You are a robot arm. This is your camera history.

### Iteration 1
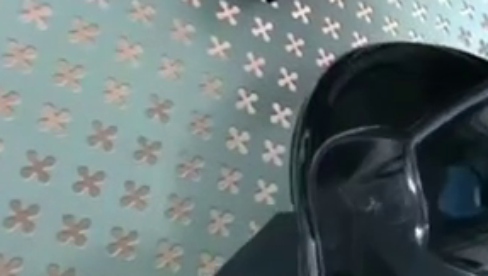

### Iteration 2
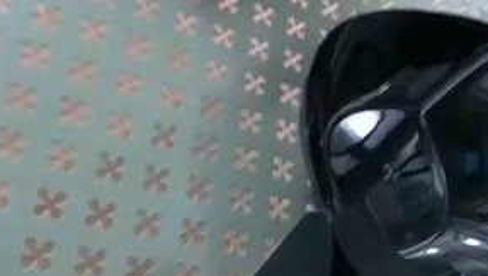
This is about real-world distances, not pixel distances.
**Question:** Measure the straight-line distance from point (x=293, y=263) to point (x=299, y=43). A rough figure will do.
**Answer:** About 4 in.

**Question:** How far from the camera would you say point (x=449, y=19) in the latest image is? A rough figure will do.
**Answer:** Its depth is about 6 in.

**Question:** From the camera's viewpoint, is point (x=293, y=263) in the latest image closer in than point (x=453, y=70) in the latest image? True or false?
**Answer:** true

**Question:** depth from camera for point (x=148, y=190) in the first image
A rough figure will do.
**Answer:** Around 5 in.

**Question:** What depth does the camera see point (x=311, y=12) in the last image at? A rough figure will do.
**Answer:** Estimated at 7 in.

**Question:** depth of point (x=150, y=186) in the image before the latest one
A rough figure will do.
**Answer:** 5 in.

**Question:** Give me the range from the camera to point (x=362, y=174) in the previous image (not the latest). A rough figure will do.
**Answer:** 5 in, roughly.

